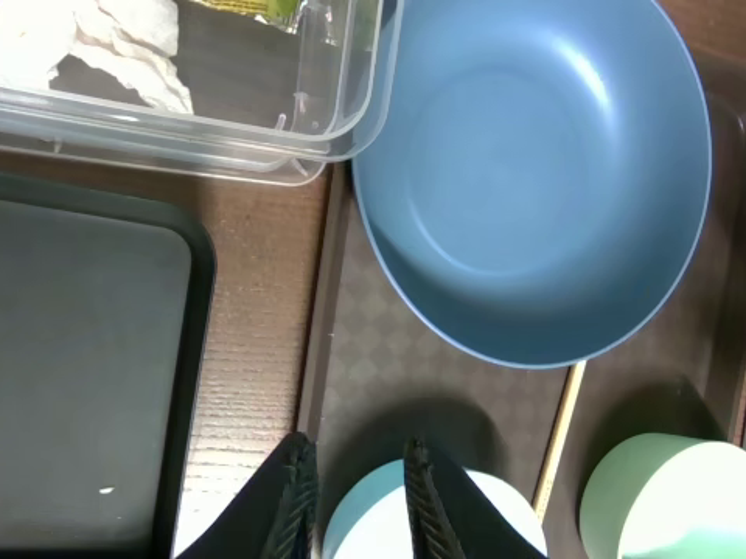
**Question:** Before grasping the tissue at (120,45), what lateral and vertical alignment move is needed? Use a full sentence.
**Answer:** Centering the claw on the tissue at (120,45) means moving it 9.8 cm left and 6.8 cm up.

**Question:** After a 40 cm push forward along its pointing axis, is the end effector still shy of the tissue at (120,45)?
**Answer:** No

